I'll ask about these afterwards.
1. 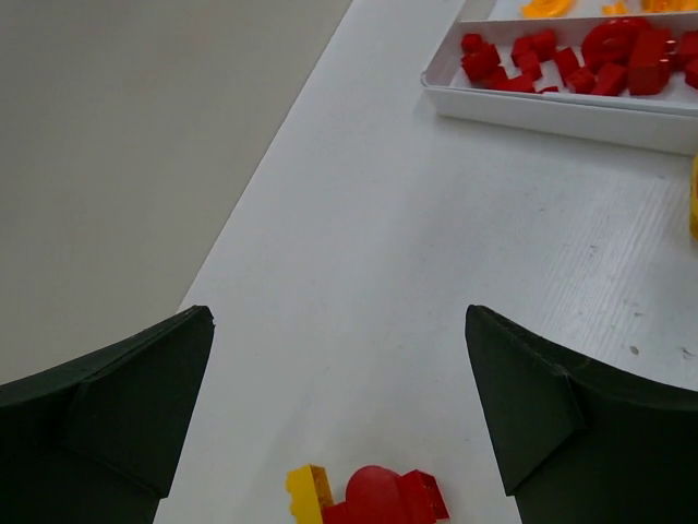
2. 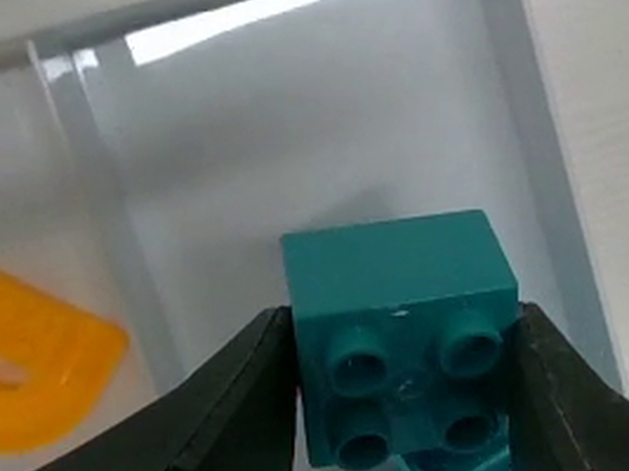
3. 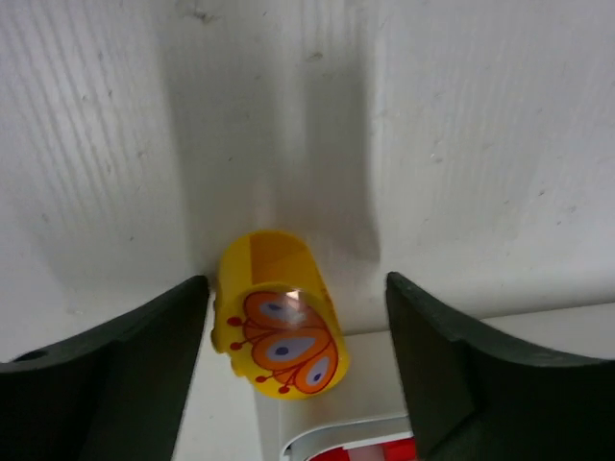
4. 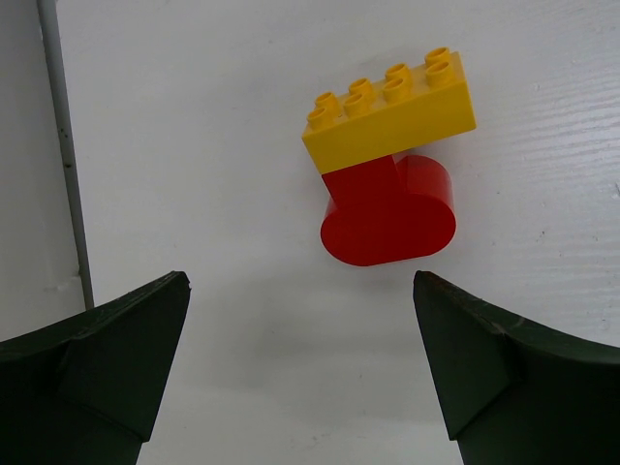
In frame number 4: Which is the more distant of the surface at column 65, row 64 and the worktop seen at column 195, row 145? The surface at column 65, row 64.
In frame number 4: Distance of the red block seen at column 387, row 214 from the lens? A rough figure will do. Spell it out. Seven inches.
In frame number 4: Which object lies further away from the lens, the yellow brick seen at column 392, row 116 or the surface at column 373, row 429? The surface at column 373, row 429.
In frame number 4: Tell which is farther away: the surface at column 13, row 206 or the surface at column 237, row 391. The surface at column 13, row 206.
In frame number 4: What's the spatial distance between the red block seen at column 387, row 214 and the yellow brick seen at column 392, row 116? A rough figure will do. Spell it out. Two inches.
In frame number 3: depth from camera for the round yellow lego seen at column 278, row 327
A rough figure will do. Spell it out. Five inches.
